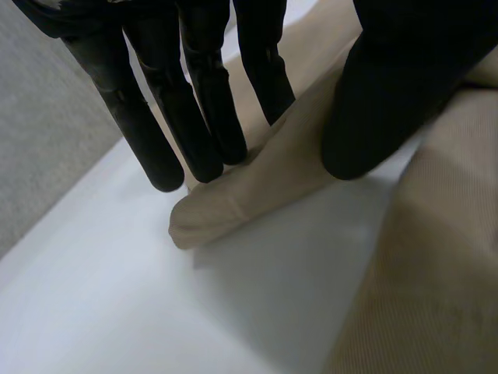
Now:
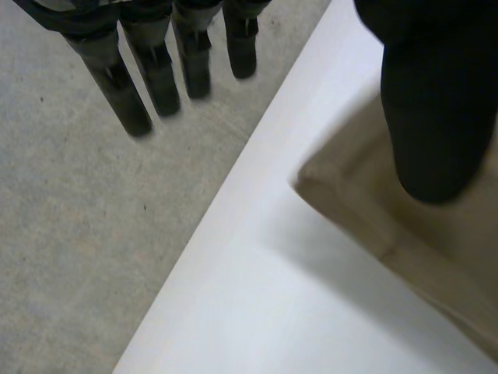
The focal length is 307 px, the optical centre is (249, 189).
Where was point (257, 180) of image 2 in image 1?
[122, 172]
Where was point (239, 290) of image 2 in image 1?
[67, 287]
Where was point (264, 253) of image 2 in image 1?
[109, 246]
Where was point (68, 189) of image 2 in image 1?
out of view
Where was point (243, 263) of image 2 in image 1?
[82, 258]
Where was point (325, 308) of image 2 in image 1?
[158, 302]
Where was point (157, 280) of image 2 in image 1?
out of view
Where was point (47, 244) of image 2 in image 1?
out of view
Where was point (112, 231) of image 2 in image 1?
out of view
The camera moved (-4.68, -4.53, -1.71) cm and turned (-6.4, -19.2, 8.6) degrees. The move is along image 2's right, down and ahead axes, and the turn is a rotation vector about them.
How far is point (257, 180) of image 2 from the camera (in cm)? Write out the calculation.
Match in image 1: (122, 172)
Lens distortion: small
Without the rotation = (122, 172) rotated by (6.4, 19.2, -8.6) degrees = (227, 150)
Shift in x = 227 − 257 = -30 px
Pixels from centre = 227 − 249 = -22 px
Depth = (focal length × move right − pixels from centre × move ahead) ÷ shift = (307 × (-4.68) − (-22) × (-1.71)) ÷ (-30) = (-1436.76 − 37.62) ÷ (-30) = -1474.38 ÷ (-30) = 49.1 cm
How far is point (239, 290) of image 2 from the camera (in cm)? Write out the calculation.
Match in image 1: (67, 287)
Lens distortion: small
Without the rotation = (67, 287) rotated by (6.4, 19.2, -8.6) degrees = (201, 256)
Shift in x = 201 − 239 = -38 px
Pixels from centre = 201 − 249 = -48 px
Depth = (focal length × move right − pixels from centre × move ahead) ÷ shift = (307 × (-4.68) − (-48) × (-1.71)) ÷ (-38) = (-1436.76 − 82.08) ÷ (-38) = -1518.84 ÷ (-38) = 40.0 cm
